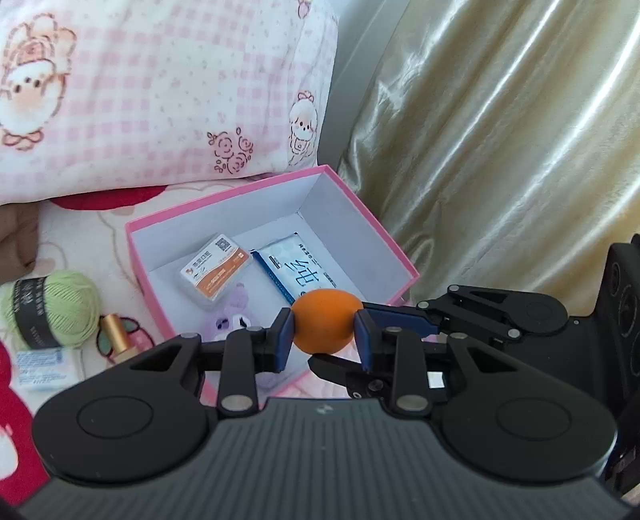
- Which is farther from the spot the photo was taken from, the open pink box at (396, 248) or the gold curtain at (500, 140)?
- the gold curtain
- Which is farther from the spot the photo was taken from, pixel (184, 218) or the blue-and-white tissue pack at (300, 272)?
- the blue-and-white tissue pack at (300, 272)
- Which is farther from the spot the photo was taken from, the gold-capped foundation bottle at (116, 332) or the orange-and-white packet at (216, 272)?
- the orange-and-white packet
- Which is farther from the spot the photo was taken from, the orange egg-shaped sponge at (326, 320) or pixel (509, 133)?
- pixel (509, 133)
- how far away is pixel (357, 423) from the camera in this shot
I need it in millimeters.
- 54 mm
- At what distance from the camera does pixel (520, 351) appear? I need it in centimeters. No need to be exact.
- 12 cm
